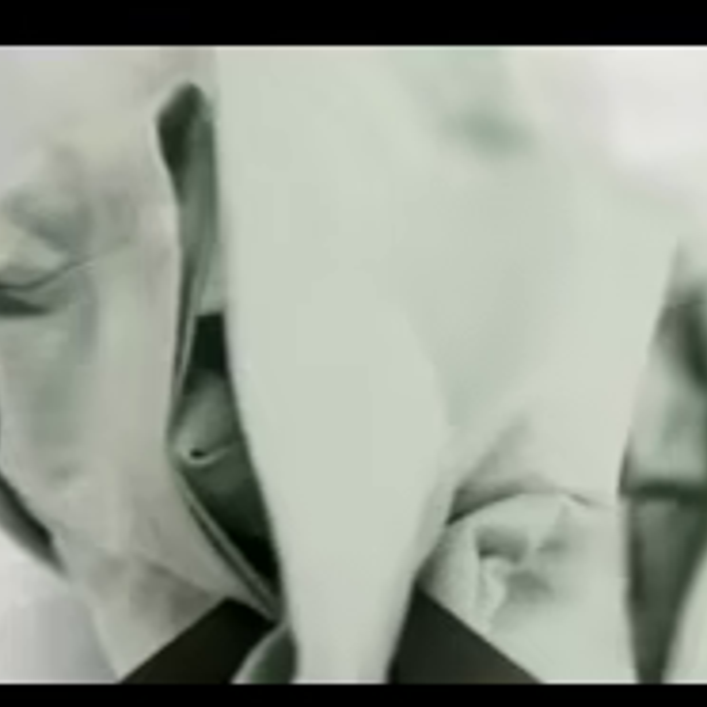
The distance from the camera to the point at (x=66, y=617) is 0.26 m.
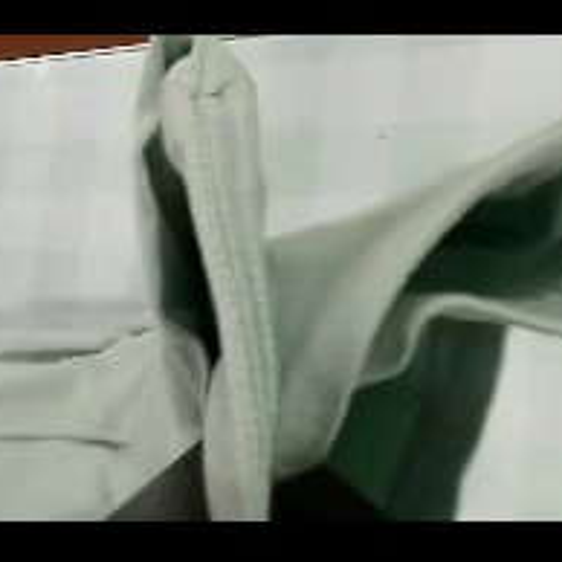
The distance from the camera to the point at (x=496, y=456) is 0.31 m.
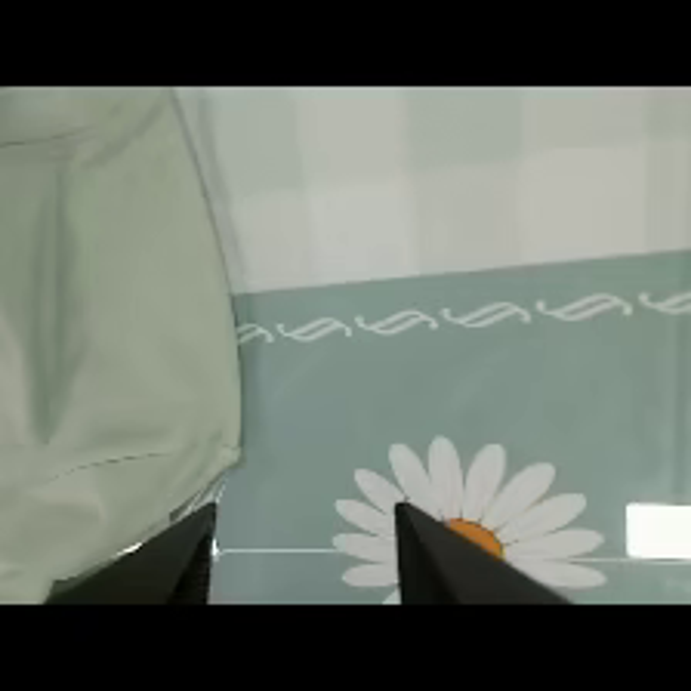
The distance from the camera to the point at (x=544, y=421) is 0.30 m.
